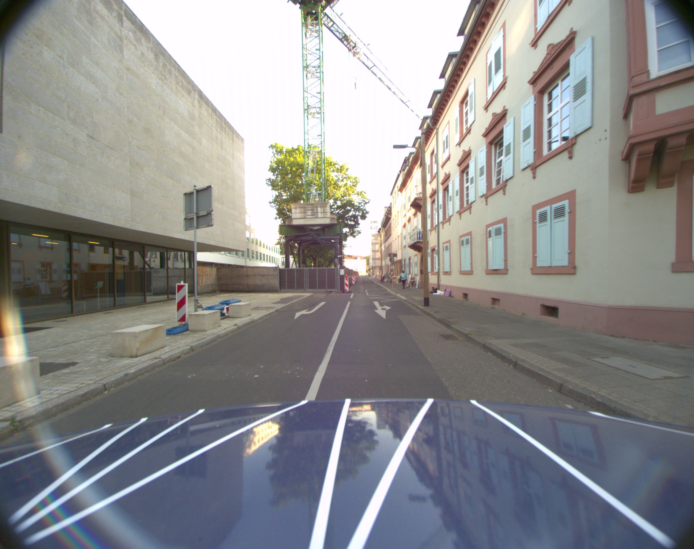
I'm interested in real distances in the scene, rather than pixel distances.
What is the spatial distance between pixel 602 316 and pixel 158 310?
14849 millimetres

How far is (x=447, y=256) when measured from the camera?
1414cm

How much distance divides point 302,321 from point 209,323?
3.03m

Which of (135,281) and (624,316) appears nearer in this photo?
(624,316)

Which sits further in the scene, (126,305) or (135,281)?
(135,281)

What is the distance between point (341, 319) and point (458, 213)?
27.3ft

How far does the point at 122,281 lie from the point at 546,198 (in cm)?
2577

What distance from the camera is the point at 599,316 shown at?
5.12m

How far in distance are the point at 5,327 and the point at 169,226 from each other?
5165 millimetres

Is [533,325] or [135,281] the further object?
[135,281]

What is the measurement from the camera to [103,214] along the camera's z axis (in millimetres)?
7243

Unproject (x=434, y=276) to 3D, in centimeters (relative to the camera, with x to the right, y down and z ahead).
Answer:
(600, -6, 1689)

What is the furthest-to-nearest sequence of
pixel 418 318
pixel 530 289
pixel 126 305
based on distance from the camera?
pixel 126 305 → pixel 418 318 → pixel 530 289

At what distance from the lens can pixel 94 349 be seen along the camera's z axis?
5.38 metres

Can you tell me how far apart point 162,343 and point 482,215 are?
11336 mm

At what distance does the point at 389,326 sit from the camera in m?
7.63

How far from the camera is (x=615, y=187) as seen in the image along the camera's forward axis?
4.84 m

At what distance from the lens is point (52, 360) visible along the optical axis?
470 centimetres

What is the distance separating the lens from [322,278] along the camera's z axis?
19.6 m

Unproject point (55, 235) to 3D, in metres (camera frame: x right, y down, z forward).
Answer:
(-9.52, -1.35, 7.92)

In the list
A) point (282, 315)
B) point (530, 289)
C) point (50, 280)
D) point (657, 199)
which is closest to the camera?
point (657, 199)

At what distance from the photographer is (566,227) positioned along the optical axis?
19.5 ft

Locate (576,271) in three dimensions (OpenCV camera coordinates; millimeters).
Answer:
(5332, -143, 5696)
